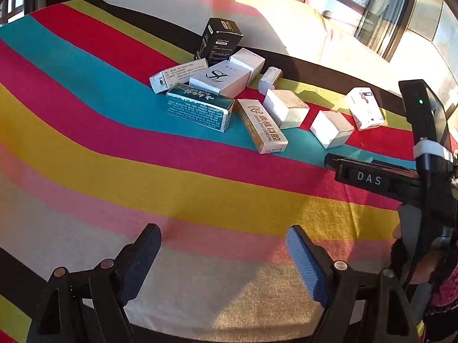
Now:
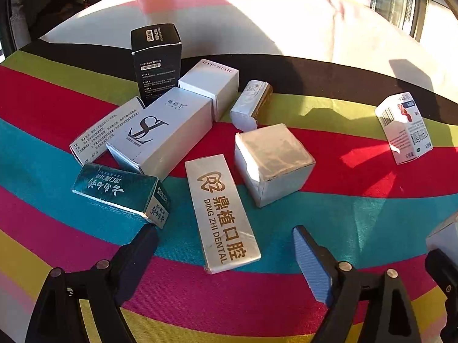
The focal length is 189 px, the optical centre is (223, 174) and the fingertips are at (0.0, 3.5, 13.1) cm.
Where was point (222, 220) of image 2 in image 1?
[265, 124]
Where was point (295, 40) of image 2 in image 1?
[299, 48]
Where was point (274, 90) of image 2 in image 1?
[282, 75]
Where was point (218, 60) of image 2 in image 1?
[252, 51]
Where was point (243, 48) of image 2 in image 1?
[266, 47]
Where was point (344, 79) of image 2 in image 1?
[326, 76]
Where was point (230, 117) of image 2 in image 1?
[258, 84]
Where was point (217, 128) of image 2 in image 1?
[248, 90]
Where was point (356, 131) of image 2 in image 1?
[331, 107]
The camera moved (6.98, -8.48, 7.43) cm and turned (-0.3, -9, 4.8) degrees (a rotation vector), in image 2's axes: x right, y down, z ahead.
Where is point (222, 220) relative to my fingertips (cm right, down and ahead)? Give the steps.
Same point in image 1: (265, 124)
Lens distortion: small
Without the rotation = (265, 124) rotated by (0.3, 9, -4.8) degrees = (293, 116)
Parallax in y = 116 - 220 = -104 px
Pixels from centre = 116 - 174 = -58 px
Depth = (focal length · move down - pixels from centre · move ahead) / parallax = (189 · (-8.48) - (-58) · 7.43) / (-104) = (-1602.72 - (-430.94)) / (-104) = -1171.78 / (-104) = 11.3 cm
Right of the camera = (x - centre x) · depth / focal length = (222 - 223) · 11.3 / 189 = -0.1 cm
Down from the camera = (y - centre y) · depth / focal length = (220 - 174) · 11.3 / 189 = 2.8 cm
Offset = (right, down, depth) - fingertips = (-0.1, 2.8, 11.3) - (0.0, 3.5, 13.1) = (-0.1, -0.7, -1.8) cm
Is that point where the fingertips would close? maybe
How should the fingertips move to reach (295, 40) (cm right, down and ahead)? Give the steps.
Same point in image 1: (299, 48)
Lens distortion: too large to triangulate
Depth ≈ 13.9 cm
Right of the camera ≈ 7.0 cm
Down from the camera ≈ -13.0 cm
Offset = (right, down, depth) - fingertips = (7.0, -13.0, 13.9) - (0.0, 3.5, 13.1) = (7.0, -16.5, 0.8) cm
Is that point where the fingertips would close? no
